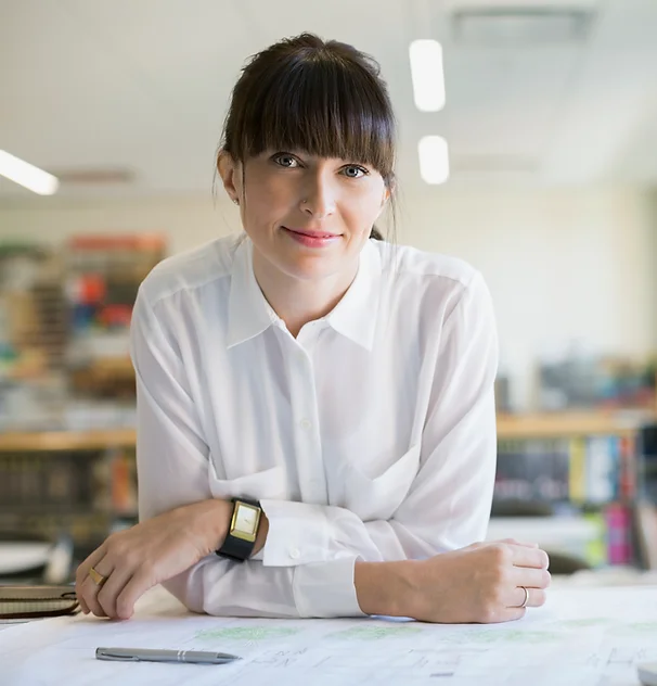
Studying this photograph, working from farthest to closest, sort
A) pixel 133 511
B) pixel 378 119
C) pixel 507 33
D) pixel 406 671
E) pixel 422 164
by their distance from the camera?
pixel 422 164
pixel 133 511
pixel 507 33
pixel 378 119
pixel 406 671

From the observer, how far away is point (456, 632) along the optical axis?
3.59 ft

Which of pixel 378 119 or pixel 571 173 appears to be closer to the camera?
pixel 378 119

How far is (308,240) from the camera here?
1.21 m

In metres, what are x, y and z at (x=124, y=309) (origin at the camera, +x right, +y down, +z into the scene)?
(-1.52, -0.25, 7.63)

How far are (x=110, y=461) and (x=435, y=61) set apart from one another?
2544 mm

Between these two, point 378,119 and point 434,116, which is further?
point 434,116

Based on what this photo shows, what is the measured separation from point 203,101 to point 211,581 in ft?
13.2

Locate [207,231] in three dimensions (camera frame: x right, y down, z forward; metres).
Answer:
(-0.91, -0.84, 7.72)

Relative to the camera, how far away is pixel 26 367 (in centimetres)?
770

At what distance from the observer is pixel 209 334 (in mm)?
1345

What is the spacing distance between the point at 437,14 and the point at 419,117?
1.45 meters

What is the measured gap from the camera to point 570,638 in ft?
3.38

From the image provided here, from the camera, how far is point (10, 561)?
2914mm

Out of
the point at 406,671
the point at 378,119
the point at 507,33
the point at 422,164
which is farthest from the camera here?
the point at 422,164

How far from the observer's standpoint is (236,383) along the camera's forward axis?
135 centimetres

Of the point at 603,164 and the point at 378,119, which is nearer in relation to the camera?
the point at 378,119

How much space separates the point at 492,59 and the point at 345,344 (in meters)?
3.36

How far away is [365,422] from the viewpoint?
52.5 inches

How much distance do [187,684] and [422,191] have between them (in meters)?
6.88

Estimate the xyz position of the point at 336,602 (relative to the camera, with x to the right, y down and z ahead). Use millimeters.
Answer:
(10, 304, 1201)

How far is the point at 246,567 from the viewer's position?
127 centimetres

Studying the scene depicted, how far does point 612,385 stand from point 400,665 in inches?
270
